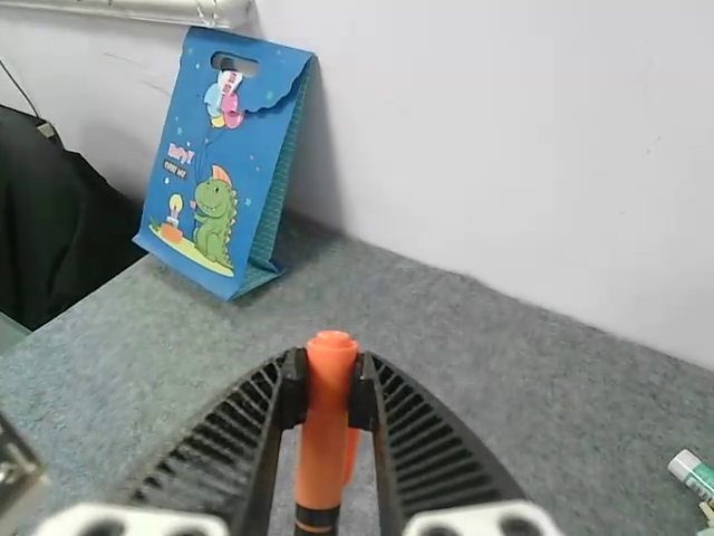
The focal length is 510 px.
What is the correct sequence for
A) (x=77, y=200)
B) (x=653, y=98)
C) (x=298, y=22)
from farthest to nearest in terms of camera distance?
(x=77, y=200)
(x=298, y=22)
(x=653, y=98)

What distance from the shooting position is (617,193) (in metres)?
0.396

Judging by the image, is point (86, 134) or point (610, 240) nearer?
point (610, 240)

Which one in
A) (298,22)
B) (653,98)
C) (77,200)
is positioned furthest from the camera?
(77,200)

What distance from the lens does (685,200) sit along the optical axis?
36.7cm

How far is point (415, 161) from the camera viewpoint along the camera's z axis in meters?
0.496

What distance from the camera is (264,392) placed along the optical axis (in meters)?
0.116

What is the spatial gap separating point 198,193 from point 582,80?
1.336ft

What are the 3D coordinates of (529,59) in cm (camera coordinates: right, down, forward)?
(13.0, -14.8, 37.1)

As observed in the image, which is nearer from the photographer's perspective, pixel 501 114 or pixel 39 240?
pixel 501 114

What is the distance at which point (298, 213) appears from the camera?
666 millimetres

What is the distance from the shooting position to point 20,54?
832 millimetres

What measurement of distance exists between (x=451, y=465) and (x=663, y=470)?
0.360m

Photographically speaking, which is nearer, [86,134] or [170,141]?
[170,141]

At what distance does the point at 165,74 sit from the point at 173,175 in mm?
137

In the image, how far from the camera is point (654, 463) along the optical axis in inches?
14.45

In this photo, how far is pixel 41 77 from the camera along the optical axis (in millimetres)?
840

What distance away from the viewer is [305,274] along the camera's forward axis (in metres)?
0.595

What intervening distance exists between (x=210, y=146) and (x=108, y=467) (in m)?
0.335

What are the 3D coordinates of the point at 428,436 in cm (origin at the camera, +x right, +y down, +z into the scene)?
(1.5, 3.3, 9.7)

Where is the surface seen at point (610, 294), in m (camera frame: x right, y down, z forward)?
(0.231, 0.028, 0.453)

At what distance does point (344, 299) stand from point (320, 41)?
258 millimetres

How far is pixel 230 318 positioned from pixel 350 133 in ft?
0.794
